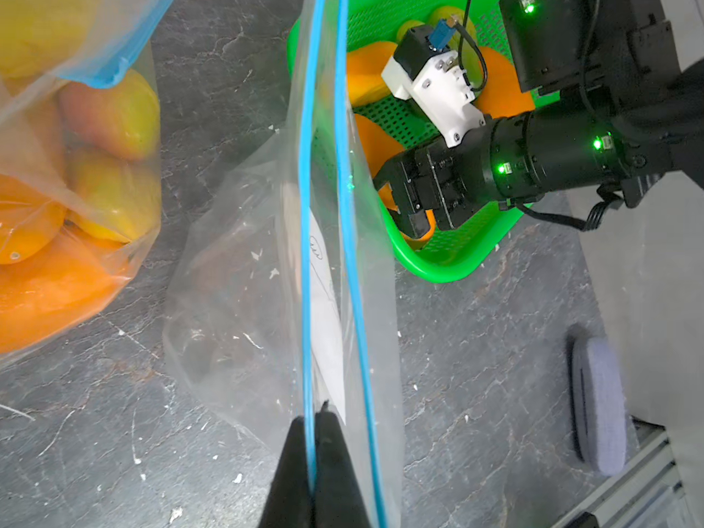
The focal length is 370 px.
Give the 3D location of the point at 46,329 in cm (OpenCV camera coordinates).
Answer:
(-19.1, 3.8, 21.5)

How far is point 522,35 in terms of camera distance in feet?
0.742

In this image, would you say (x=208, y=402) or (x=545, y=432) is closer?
(x=208, y=402)

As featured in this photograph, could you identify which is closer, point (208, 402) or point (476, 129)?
point (476, 129)

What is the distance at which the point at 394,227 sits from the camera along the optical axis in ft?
1.114

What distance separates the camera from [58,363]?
0.267m

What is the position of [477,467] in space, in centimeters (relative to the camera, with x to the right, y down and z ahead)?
(13.8, 21.4, 45.6)

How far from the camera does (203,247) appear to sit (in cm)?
32.8

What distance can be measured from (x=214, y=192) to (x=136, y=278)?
10.1 centimetres

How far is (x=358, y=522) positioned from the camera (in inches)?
2.66

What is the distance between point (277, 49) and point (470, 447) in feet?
1.554

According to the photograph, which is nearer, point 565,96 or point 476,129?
point 565,96

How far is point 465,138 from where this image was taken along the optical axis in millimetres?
290

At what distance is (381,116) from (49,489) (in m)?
0.440

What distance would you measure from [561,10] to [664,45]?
2.09 inches

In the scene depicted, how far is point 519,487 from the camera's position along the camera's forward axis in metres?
0.485

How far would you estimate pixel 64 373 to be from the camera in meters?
0.268

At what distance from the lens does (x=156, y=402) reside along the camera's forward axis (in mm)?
299

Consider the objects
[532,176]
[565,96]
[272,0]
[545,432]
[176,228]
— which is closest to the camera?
[565,96]

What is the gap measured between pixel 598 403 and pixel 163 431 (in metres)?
0.523

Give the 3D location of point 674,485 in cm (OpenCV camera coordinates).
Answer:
(48.3, 31.1, 64.5)

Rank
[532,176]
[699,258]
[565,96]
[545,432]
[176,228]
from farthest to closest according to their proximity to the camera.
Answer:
[699,258]
[545,432]
[176,228]
[532,176]
[565,96]

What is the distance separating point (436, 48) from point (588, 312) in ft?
1.562
